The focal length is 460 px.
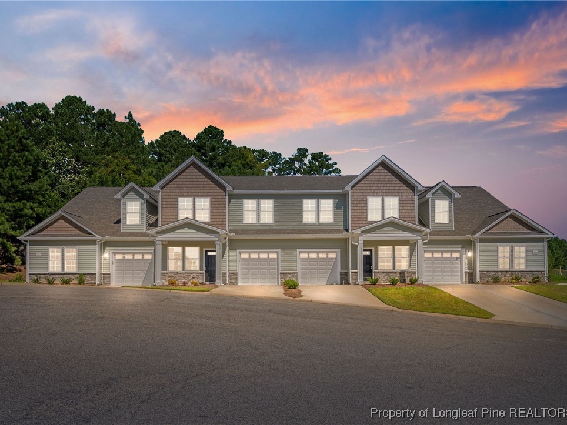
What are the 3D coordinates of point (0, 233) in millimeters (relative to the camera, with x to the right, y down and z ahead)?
(-20634, 1545, 34134)

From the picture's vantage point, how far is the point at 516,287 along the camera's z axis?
26.7 metres

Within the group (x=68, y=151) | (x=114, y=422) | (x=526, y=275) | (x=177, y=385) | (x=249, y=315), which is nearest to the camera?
(x=114, y=422)

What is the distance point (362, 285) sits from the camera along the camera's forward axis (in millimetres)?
27553

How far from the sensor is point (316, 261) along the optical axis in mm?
29891

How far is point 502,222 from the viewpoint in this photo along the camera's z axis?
29.8m

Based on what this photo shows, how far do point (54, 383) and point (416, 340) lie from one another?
28.5ft

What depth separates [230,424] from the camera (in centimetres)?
649

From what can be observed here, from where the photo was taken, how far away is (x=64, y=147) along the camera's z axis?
54050mm

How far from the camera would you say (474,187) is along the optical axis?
3598 centimetres

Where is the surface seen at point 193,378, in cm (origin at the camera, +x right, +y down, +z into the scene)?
(-166, 306, 851)

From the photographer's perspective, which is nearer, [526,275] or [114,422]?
[114,422]

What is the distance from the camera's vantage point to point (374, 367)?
30.9 ft

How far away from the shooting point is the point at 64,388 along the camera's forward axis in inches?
316

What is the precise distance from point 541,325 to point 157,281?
2082 centimetres

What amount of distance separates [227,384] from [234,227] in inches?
877

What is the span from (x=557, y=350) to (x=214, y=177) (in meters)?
22.3

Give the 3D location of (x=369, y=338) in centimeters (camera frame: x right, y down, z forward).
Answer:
(236, 344, 1253)

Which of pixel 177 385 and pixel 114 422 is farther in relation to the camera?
pixel 177 385

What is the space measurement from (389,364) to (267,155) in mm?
68523

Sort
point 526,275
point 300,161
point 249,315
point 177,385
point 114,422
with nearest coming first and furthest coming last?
1. point 114,422
2. point 177,385
3. point 249,315
4. point 526,275
5. point 300,161

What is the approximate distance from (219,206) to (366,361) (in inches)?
835

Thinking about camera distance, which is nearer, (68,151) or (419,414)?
(419,414)
